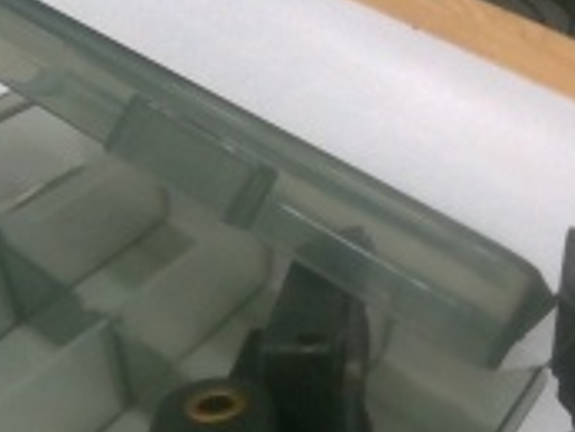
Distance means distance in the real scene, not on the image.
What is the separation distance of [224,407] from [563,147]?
28.1 cm

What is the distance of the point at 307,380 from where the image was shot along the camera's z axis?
74 millimetres

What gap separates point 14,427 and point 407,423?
0.347 feet

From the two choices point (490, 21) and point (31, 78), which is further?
point (490, 21)

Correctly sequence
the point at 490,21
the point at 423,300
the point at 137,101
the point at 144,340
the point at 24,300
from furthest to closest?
the point at 490,21 > the point at 24,300 > the point at 144,340 > the point at 137,101 > the point at 423,300

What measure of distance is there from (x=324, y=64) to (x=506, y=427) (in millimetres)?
226

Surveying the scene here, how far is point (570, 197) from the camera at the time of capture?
0.291 metres

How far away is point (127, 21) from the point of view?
1.234ft

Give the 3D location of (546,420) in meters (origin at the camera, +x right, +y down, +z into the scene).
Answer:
(0.082, 0.065, 0.216)

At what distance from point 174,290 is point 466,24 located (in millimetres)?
298

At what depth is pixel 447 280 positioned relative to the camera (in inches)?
3.03

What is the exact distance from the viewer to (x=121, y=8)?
385 mm

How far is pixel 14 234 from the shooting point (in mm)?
220

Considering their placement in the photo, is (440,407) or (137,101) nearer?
(137,101)

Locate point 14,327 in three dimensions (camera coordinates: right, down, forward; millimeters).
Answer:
(-83, 35, 238)

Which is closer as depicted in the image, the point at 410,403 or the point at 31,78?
the point at 31,78

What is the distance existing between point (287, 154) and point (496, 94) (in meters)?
0.282

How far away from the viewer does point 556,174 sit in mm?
302

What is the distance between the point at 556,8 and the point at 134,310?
176.7 centimetres

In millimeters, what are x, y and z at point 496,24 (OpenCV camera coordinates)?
(129, -118, 436)

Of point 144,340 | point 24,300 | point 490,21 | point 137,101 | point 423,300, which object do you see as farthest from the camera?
point 490,21

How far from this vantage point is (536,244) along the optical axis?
270 mm

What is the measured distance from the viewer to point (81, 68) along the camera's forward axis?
0.117m
